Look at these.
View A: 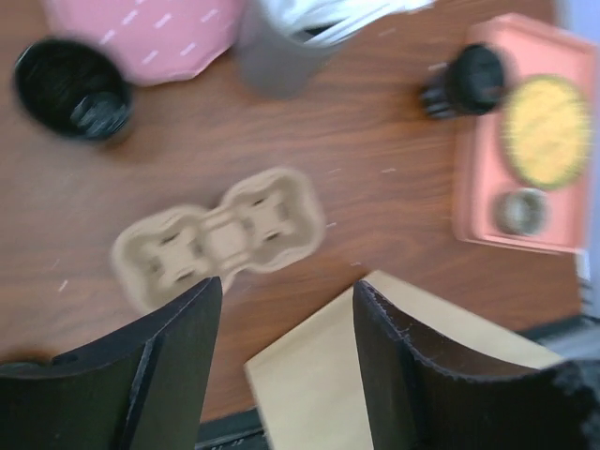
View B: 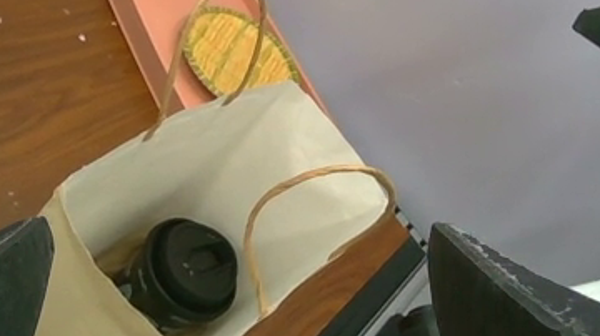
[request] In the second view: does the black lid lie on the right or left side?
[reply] left
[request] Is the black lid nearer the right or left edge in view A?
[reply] right
